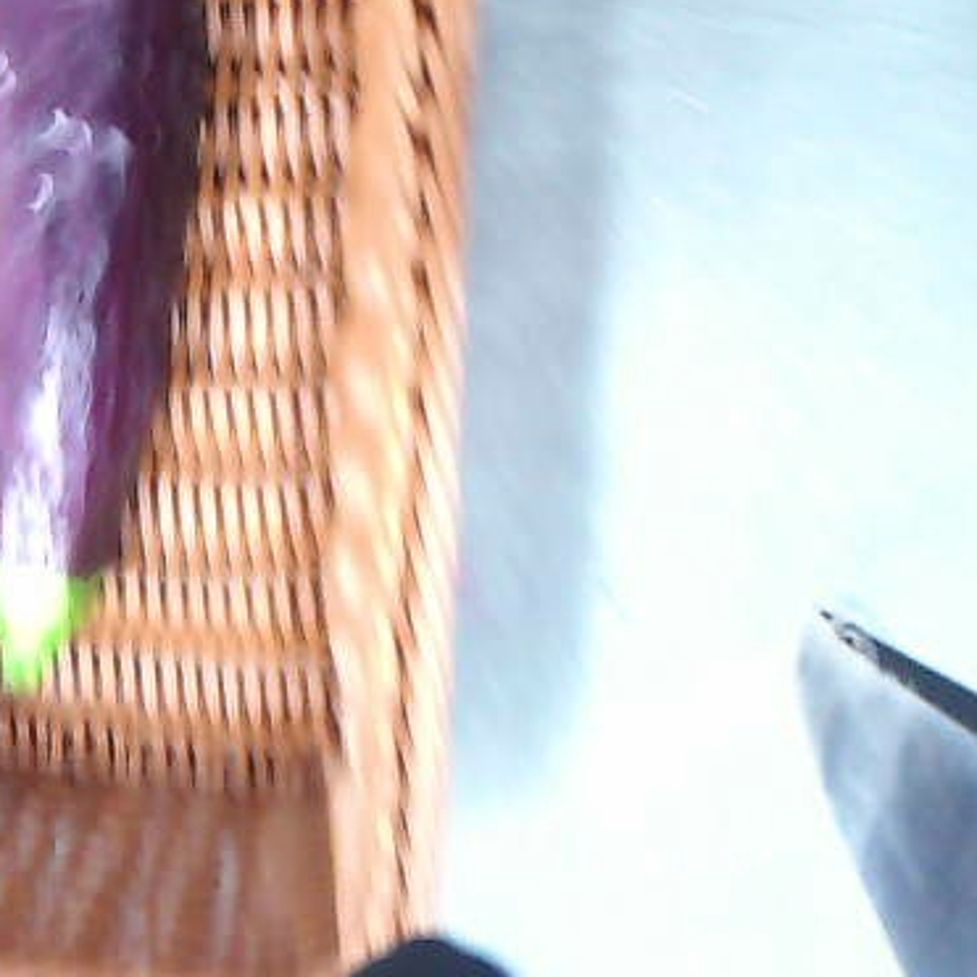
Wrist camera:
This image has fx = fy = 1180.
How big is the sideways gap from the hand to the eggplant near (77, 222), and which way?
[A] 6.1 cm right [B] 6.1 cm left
B
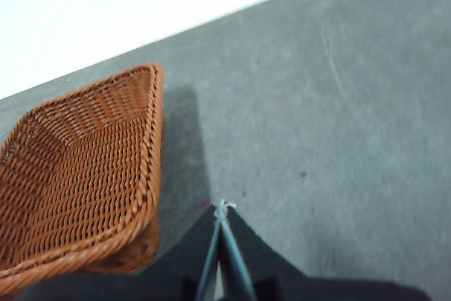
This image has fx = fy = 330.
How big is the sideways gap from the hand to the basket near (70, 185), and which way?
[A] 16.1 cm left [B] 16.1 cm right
A
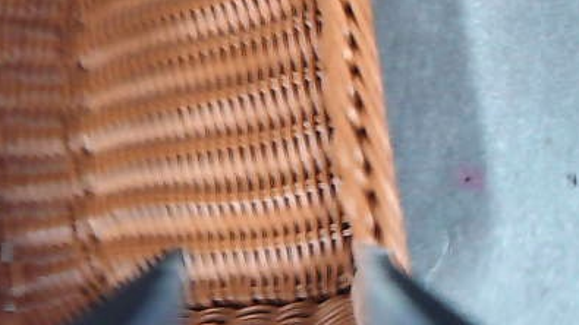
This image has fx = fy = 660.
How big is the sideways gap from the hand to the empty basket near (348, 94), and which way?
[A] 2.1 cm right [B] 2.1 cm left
A
